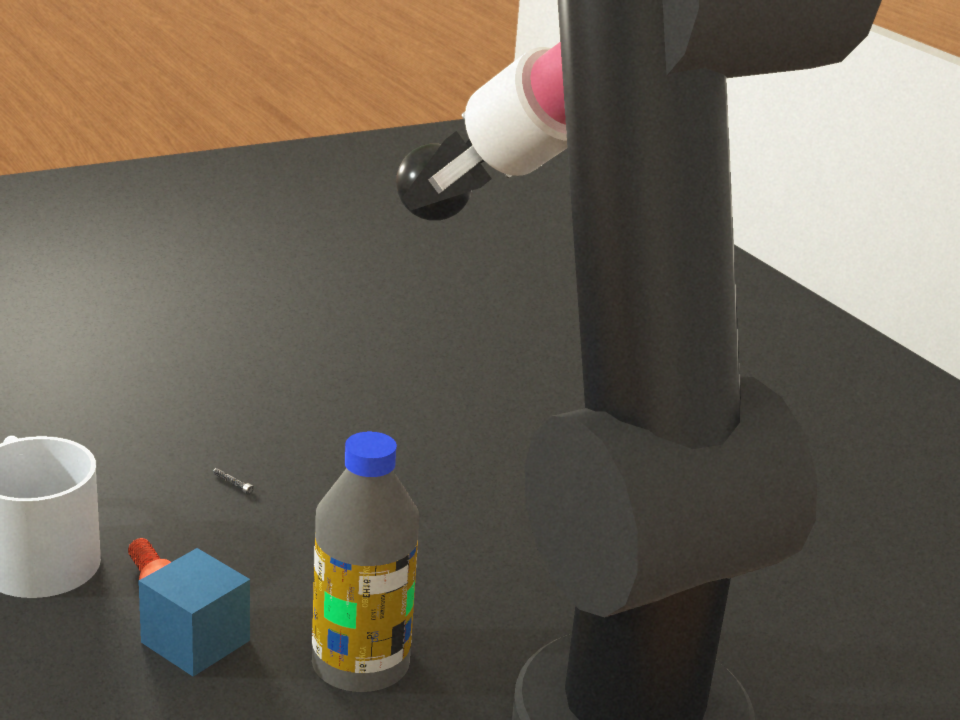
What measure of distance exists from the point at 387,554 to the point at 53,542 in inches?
9.40

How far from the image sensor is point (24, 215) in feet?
5.052

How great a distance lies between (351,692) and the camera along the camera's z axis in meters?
0.935

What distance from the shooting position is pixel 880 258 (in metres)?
1.429

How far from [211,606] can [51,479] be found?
186 mm

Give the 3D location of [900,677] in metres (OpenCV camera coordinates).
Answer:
(0.275, 0.208, 0.988)

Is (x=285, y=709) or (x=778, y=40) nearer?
(x=778, y=40)

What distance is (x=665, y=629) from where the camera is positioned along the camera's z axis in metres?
0.820

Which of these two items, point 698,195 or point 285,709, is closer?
point 698,195

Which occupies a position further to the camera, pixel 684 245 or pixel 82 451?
pixel 82 451

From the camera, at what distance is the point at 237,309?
1.388 meters

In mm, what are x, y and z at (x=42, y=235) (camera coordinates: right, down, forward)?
(-435, -124, 1500)

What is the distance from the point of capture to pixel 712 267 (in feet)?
2.518

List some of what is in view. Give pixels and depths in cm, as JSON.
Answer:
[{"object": "block", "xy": [194, 611], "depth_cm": 91.6}, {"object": "bolt", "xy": [234, 481], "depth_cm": 112.5}]

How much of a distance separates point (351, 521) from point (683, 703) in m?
0.217

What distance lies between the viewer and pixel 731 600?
104.9 centimetres

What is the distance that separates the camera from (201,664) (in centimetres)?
93.9

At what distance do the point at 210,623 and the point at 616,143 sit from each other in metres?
0.401
